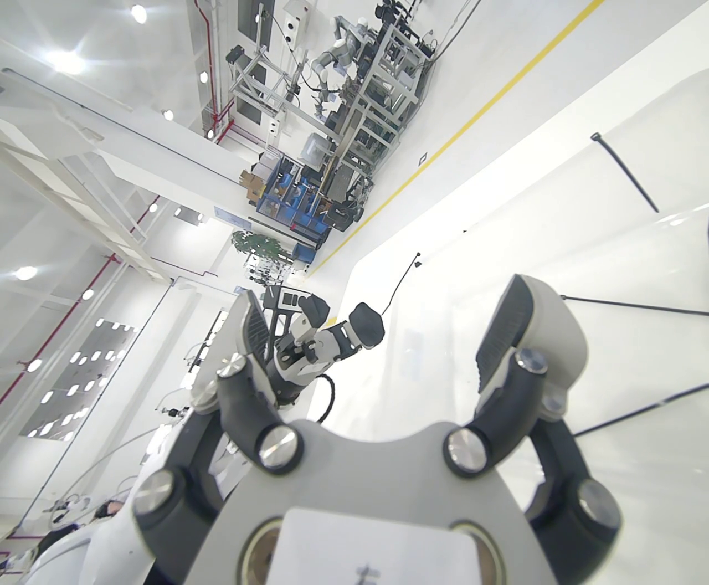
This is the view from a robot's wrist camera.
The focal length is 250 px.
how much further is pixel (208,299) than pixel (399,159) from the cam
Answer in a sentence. It's 3.14 metres deeper.
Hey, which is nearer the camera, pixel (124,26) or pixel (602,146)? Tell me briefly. Pixel (602,146), by the look of it.
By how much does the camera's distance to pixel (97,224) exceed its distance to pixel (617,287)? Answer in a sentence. Pixel (97,224) is 4.65 metres farther back.
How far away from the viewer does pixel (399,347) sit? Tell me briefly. Close to 0.44 metres.
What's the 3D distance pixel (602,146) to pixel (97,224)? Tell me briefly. Looks like 7.37 metres.
